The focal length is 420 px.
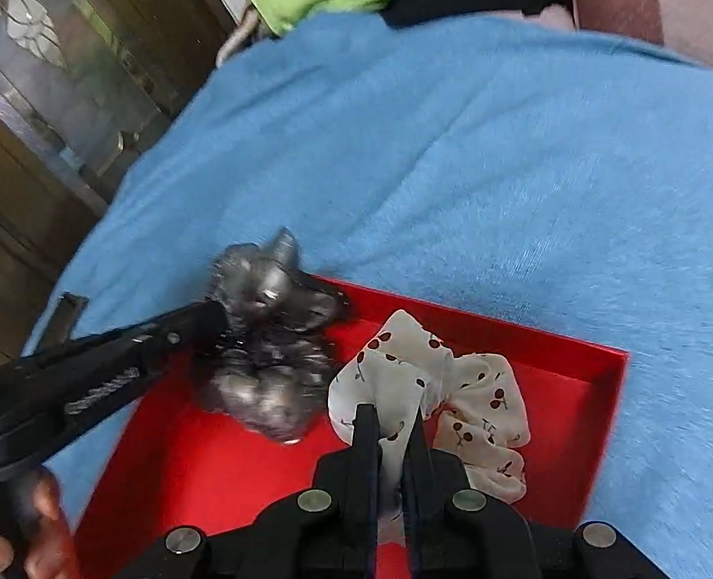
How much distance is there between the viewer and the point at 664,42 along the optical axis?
0.912 feet

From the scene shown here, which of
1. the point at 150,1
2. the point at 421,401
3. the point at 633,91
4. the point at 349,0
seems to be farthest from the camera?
the point at 150,1

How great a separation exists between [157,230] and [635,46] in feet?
1.67

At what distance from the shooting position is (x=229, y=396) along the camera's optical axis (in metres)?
0.19

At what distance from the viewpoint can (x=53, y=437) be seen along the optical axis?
0.10 meters

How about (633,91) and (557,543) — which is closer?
(557,543)

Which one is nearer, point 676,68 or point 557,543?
point 557,543

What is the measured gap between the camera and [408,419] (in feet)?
0.38

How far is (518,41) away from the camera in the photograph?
34.5cm

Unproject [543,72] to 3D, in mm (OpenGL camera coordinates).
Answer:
(161, 193, -309)

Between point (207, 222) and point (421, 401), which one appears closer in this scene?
point (421, 401)

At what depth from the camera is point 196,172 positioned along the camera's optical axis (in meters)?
0.43

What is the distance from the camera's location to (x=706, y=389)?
13.6 cm

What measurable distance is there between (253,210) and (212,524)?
24.0 centimetres

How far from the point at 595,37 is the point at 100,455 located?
56.1 centimetres

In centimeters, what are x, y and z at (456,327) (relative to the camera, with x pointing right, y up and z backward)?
(4.4, -1.7, -18.3)

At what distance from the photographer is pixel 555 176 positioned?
0.786ft

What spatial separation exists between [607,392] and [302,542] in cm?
13.8

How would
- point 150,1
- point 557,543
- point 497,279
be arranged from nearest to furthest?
point 557,543, point 497,279, point 150,1

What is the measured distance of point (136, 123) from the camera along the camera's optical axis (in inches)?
32.84

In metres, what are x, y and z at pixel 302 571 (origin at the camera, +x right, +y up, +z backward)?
(-0.010, -0.050, -0.063)

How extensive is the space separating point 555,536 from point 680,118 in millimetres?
314

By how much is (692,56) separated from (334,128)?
1.203 ft
